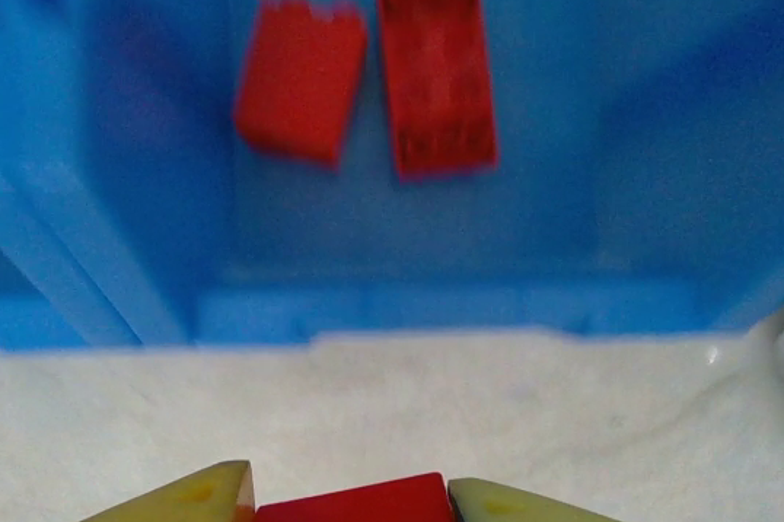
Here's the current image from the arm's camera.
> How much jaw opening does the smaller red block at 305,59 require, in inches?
Looks like 1.3 inches.
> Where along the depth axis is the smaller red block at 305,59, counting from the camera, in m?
It's 0.170 metres away.
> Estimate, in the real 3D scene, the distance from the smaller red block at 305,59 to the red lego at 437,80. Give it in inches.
Best guess: 1.6 inches.
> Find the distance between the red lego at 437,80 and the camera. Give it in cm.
I'd estimate 17.6 centimetres.
